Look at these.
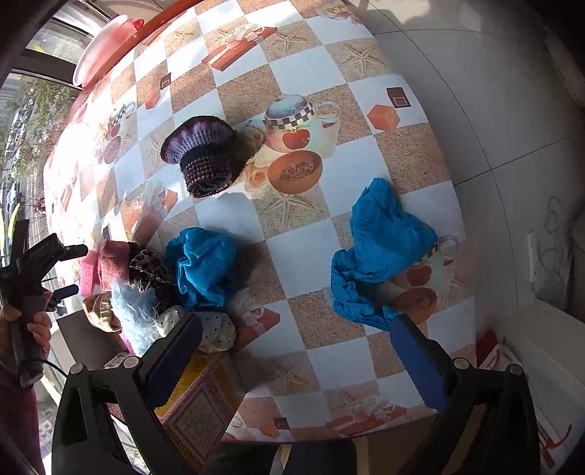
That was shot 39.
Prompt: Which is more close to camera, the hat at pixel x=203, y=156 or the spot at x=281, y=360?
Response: The hat at pixel x=203, y=156

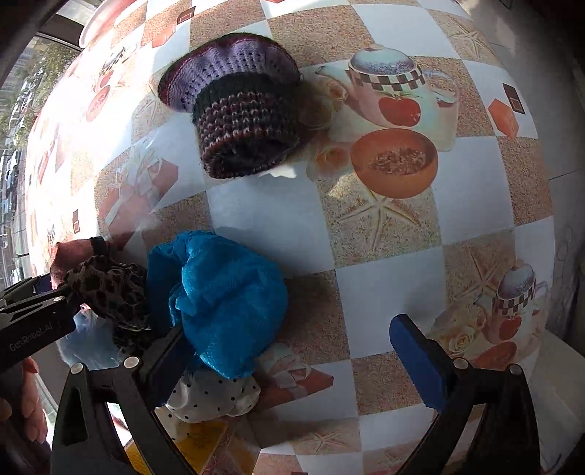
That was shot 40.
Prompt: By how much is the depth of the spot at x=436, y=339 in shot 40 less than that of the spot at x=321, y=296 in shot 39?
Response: 96 mm

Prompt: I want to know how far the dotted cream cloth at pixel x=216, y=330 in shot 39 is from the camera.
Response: ~211 mm

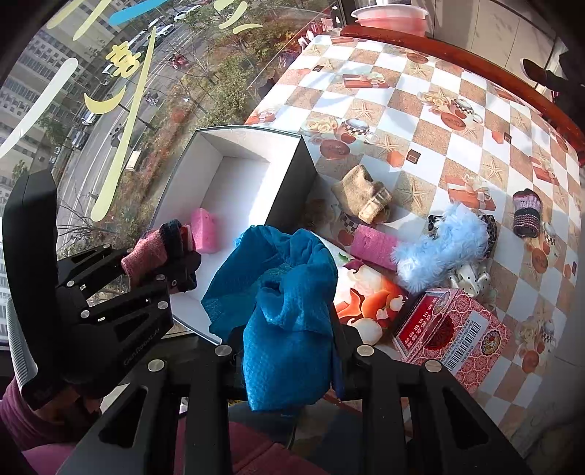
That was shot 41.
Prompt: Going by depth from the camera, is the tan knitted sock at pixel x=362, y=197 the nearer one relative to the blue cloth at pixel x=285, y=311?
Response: Nope

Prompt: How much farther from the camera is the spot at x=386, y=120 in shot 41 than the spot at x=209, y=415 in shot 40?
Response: 228 mm

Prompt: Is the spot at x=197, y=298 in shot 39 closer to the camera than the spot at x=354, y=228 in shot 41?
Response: Yep

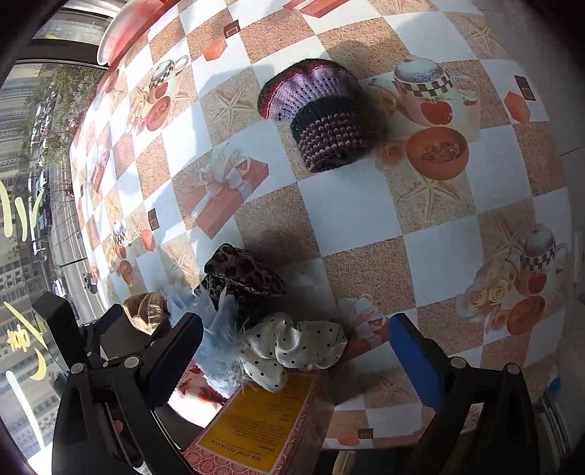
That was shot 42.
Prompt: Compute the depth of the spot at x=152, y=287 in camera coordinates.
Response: ~270 mm

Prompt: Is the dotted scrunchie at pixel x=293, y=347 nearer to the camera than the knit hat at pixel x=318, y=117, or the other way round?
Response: The knit hat

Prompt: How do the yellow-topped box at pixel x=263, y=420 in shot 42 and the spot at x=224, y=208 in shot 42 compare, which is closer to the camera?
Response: The yellow-topped box at pixel x=263, y=420 in shot 42

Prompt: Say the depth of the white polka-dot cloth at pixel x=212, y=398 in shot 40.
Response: ~108 mm

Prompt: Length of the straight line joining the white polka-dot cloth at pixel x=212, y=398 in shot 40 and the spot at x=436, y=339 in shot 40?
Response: ~147 mm

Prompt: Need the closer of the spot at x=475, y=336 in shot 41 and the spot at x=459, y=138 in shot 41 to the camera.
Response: The spot at x=475, y=336 in shot 41

